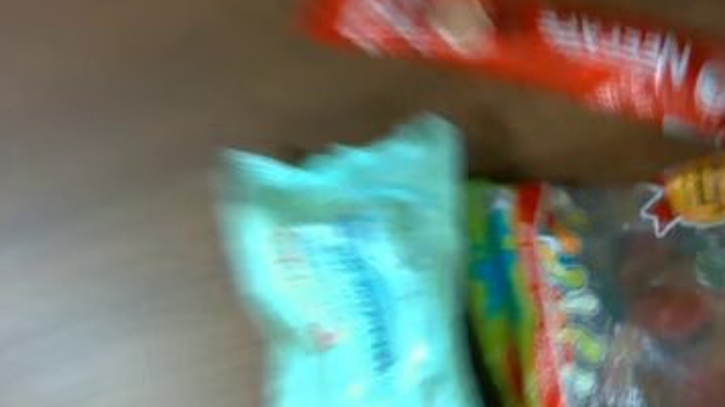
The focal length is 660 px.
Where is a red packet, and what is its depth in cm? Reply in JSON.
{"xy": [673, 78], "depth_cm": 22.3}
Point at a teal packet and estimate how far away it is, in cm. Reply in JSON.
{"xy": [343, 224], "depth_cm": 21.6}
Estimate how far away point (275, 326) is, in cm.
24.0
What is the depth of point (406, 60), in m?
0.240
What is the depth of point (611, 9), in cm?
22.8
